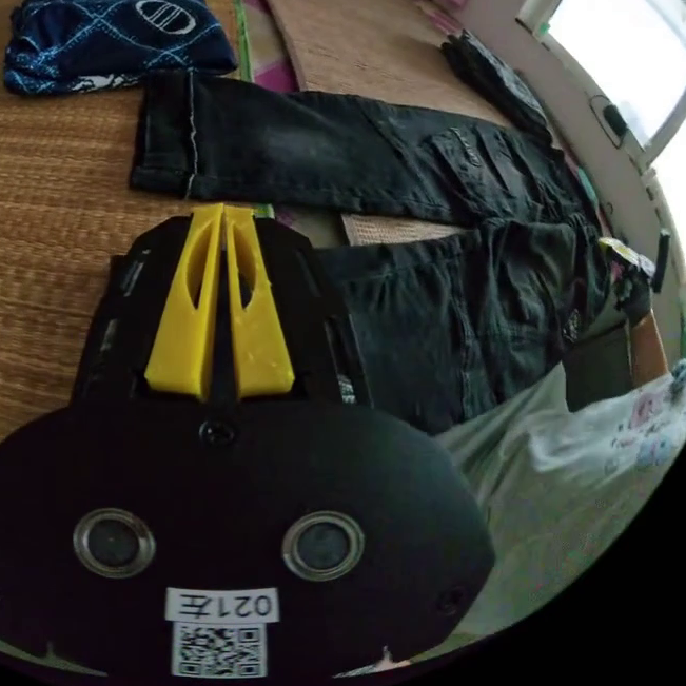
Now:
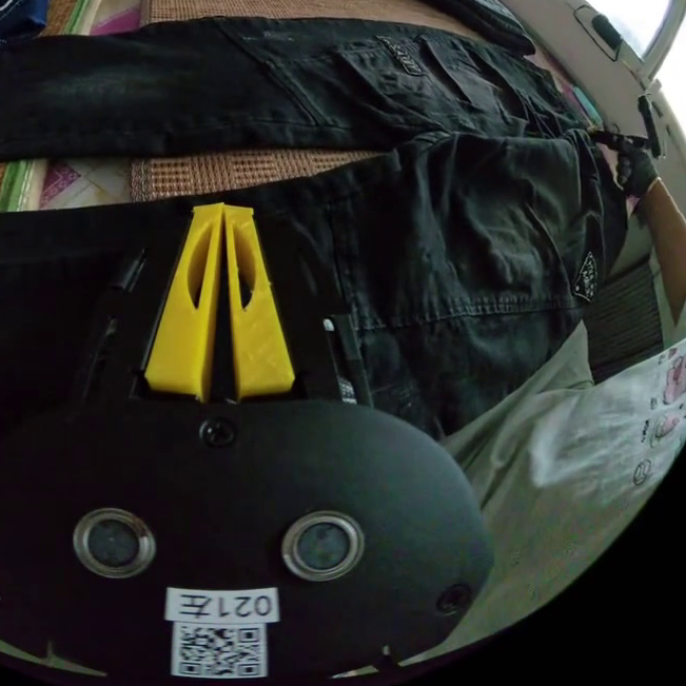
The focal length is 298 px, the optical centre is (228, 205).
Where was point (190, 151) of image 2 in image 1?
[373, 215]
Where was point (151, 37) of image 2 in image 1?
[317, 105]
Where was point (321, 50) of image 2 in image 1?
[423, 139]
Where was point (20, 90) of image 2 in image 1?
[234, 130]
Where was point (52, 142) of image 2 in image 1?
[287, 192]
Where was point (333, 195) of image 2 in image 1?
[449, 255]
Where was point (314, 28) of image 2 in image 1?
[415, 118]
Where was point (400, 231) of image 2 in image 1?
[480, 281]
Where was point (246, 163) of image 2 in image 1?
[402, 228]
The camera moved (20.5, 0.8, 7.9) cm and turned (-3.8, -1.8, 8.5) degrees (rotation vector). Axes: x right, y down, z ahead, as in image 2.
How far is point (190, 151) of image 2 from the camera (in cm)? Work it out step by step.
Same point in image 1: (373, 215)
Lens distortion: too large to triangulate
Depth ≈ 23.4 cm
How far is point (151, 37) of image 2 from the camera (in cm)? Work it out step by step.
Same point in image 1: (317, 105)
Lens distortion: too large to triangulate
Depth ≈ 30.7 cm
